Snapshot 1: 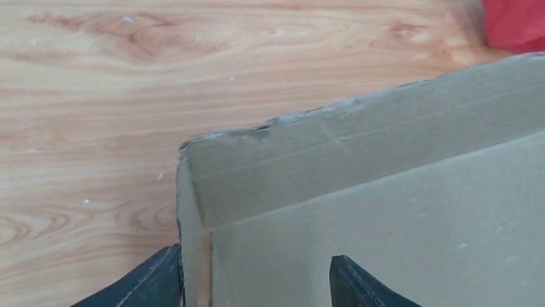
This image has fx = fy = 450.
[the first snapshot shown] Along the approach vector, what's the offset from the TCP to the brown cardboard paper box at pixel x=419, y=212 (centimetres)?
5.7
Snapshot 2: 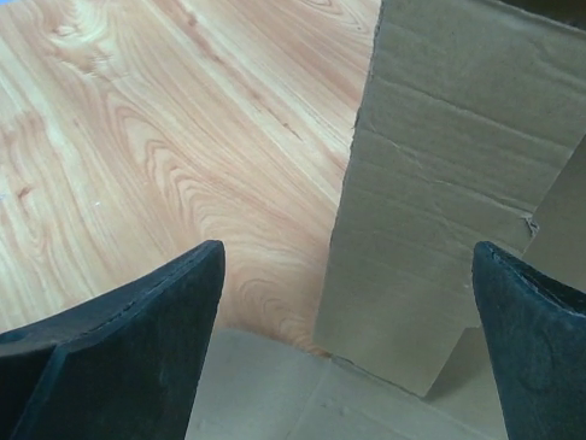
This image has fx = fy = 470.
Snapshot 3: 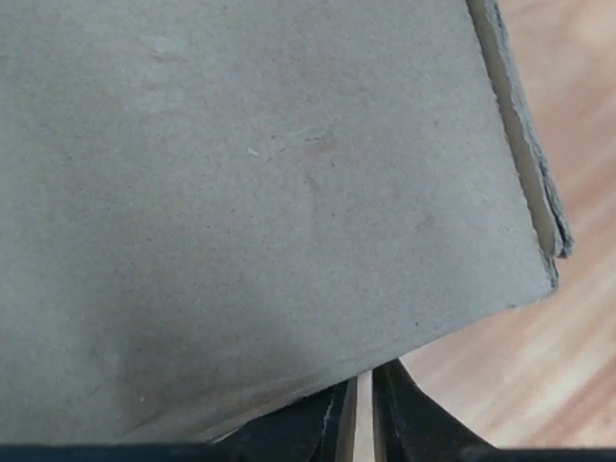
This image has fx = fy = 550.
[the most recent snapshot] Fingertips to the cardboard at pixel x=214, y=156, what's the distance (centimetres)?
6.4
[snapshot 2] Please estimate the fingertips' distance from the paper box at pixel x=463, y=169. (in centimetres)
4.8
